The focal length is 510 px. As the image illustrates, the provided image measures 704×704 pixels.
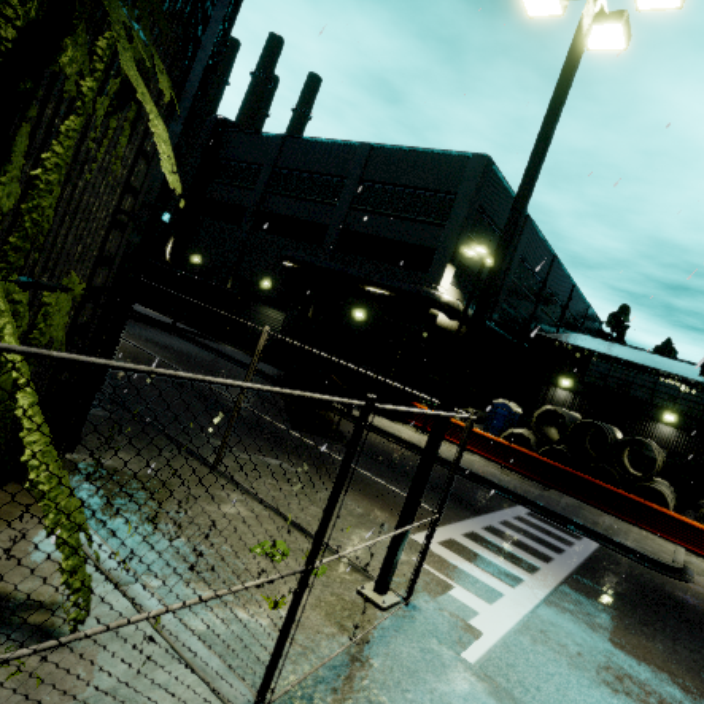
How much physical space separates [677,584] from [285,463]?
40.8 feet

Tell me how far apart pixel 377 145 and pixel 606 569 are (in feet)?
85.8

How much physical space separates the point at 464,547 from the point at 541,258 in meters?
30.7

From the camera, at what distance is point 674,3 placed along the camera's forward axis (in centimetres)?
700

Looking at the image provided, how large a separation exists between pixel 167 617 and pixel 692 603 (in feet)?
47.2

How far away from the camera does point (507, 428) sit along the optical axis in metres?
29.2

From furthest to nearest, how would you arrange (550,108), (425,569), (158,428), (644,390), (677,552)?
(644,390) > (677,552) > (158,428) > (425,569) > (550,108)

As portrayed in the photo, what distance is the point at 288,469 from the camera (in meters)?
12.7

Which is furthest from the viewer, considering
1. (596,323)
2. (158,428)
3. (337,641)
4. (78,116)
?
(596,323)

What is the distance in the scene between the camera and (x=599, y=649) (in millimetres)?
8866

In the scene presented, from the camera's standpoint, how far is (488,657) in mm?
7431

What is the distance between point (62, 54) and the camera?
490 centimetres

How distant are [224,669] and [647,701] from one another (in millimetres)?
6721

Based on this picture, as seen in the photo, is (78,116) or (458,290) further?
(458,290)

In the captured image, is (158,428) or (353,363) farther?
(353,363)

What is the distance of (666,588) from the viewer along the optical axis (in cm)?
1400

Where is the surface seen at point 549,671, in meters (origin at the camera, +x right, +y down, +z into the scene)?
(3.00, 4.81, 7.58)

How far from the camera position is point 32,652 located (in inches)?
113

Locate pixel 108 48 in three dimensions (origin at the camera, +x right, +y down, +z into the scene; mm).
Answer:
(-2510, -3176, 5443)

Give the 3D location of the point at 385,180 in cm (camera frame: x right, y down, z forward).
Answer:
(213, -1039, 3036)

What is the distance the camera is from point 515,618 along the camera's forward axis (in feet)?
29.4

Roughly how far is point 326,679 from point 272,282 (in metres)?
30.1

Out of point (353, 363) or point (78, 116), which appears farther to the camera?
point (353, 363)
